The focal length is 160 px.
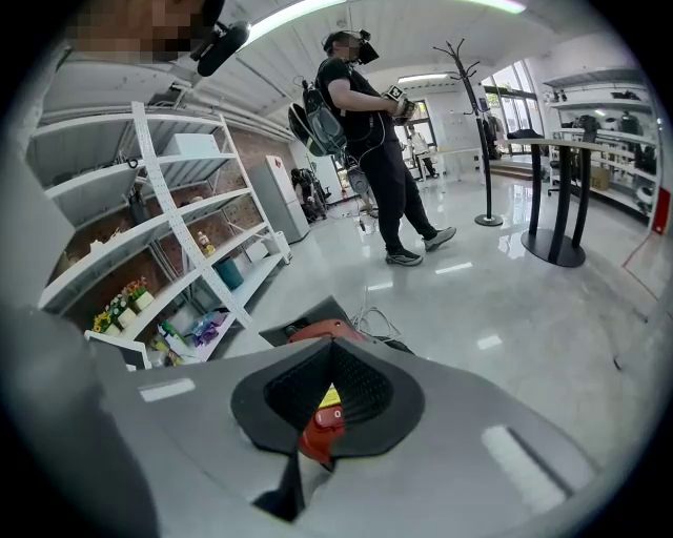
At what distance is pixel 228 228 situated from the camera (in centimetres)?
179.3

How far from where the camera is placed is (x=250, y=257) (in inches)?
80.85

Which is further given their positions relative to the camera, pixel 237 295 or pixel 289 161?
pixel 289 161

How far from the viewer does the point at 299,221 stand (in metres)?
2.589

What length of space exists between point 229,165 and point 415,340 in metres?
3.008

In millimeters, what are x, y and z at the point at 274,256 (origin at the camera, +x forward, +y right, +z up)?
(1808, -721, 132)

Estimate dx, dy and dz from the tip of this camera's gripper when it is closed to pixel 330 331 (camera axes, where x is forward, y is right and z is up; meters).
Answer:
(0.207, -0.004, -0.077)

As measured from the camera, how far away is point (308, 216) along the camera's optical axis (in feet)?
12.126

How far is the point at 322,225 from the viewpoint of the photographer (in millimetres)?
3064

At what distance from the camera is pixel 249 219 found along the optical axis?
7.265 ft

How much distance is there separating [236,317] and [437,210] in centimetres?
238.8

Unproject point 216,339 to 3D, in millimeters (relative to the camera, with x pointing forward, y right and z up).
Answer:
(833, -772, -463)

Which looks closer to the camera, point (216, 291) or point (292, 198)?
point (216, 291)

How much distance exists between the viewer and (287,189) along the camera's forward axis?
2399mm

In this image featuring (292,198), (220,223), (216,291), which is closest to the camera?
(216,291)

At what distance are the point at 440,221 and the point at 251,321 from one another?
79.67 inches

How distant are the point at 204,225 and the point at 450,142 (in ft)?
19.023

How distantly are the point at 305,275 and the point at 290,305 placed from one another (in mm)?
390

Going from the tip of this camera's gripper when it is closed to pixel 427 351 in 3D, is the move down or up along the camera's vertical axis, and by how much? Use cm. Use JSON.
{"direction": "down", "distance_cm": 28.4}

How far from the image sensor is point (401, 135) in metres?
3.743

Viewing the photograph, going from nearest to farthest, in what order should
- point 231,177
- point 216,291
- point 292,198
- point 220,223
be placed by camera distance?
point 216,291 → point 220,223 → point 231,177 → point 292,198

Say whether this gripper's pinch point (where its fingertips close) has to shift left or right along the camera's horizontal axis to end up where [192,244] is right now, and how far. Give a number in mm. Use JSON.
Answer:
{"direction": "left", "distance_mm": 913}

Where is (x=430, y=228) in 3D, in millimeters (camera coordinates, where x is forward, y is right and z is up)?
(1029, 677, 284)

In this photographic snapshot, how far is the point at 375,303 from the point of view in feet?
2.912

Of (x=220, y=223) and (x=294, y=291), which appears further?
(x=220, y=223)

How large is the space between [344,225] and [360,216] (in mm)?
351

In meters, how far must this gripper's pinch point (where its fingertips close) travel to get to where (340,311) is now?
0.349
